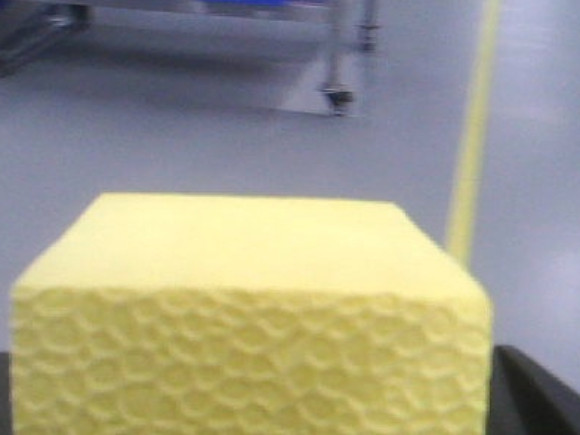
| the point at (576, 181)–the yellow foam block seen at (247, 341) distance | 2.255 m. |
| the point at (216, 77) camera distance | 2.859 m. |
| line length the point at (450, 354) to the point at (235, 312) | 0.025 m. |
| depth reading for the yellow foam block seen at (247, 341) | 0.082 m. |
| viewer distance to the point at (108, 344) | 0.082 m. |
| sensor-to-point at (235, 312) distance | 0.081 m. |
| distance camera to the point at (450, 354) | 0.085 m. |
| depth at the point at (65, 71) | 2.921 m. |
